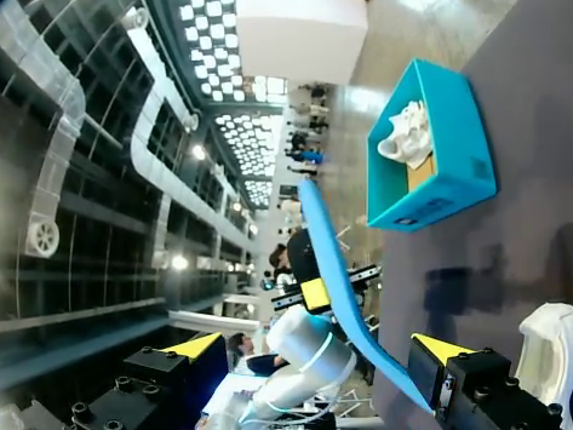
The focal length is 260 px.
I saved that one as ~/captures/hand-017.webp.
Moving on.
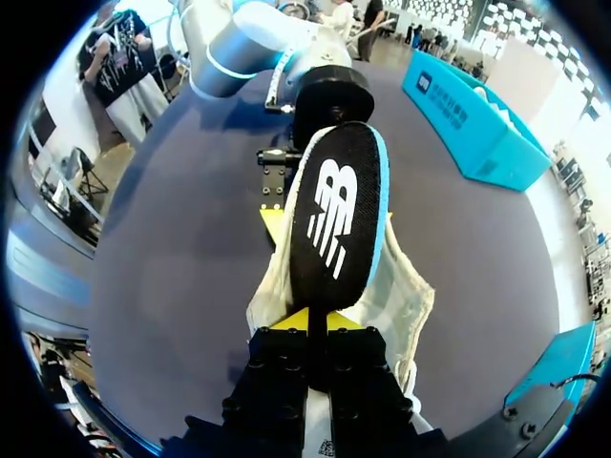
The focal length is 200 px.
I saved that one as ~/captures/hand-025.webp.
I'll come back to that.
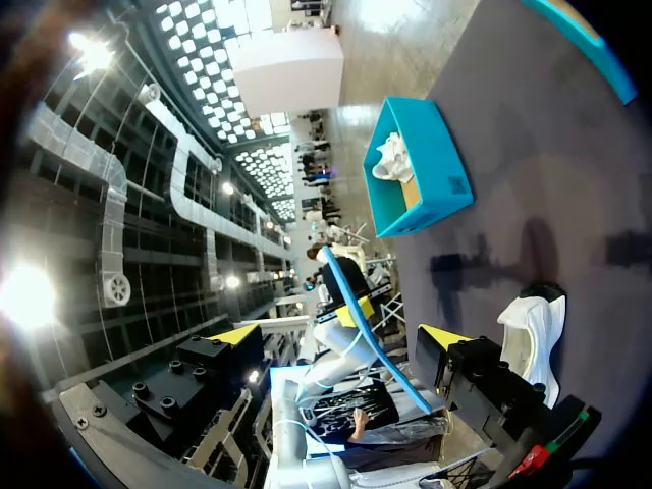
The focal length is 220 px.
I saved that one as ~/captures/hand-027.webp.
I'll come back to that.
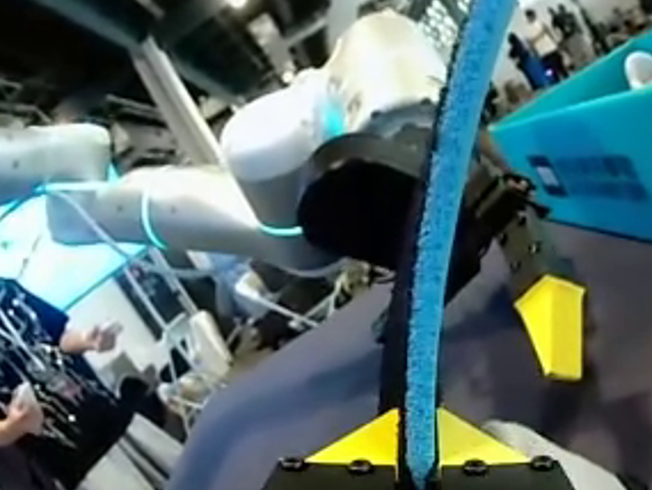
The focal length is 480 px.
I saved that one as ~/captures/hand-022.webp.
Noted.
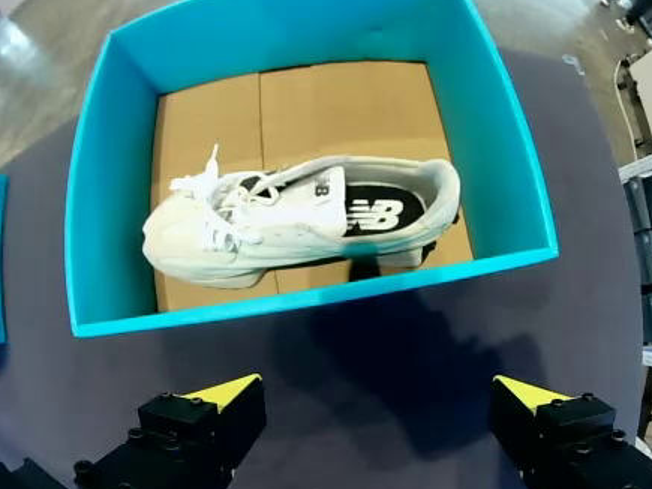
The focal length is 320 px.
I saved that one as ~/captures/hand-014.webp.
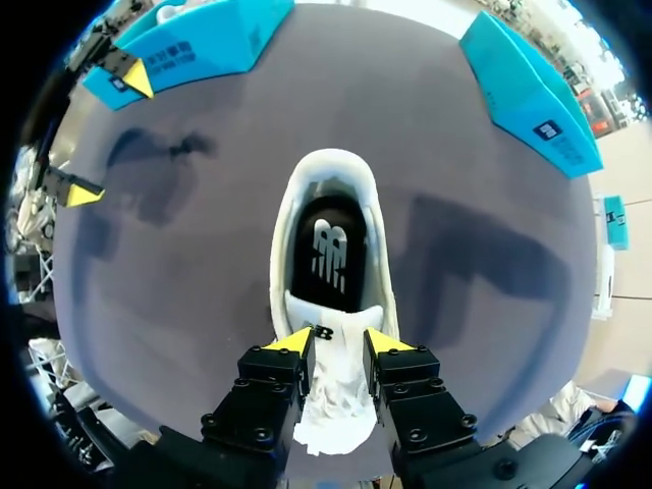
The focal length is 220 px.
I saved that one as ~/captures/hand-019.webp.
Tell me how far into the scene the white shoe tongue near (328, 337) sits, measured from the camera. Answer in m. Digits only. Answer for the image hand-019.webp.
0.11
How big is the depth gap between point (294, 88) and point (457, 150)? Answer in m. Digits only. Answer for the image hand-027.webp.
3.70
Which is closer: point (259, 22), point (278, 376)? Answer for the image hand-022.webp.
point (278, 376)
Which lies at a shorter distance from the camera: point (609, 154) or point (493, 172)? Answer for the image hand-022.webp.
point (493, 172)
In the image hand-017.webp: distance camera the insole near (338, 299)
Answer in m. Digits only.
0.17
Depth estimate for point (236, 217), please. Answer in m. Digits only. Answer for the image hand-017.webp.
7.91
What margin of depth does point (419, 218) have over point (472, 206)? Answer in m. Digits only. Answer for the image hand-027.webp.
0.10
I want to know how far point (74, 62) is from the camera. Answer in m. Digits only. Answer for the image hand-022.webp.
5.72
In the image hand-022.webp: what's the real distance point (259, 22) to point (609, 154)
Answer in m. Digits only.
7.67
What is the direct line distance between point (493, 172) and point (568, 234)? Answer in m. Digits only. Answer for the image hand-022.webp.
0.35
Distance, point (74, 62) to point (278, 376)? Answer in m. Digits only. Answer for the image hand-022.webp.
6.64
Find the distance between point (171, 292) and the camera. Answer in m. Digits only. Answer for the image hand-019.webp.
0.19
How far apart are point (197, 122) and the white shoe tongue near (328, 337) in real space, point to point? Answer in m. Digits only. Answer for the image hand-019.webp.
0.30
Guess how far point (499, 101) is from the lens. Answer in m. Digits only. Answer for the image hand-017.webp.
0.32
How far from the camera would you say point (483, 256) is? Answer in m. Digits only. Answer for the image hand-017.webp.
0.36
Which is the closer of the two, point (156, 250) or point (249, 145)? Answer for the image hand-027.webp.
point (156, 250)
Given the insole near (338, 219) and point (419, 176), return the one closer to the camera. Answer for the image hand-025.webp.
insole near (338, 219)
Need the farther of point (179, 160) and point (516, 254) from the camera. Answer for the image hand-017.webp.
point (179, 160)
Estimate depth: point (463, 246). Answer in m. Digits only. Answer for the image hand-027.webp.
0.47
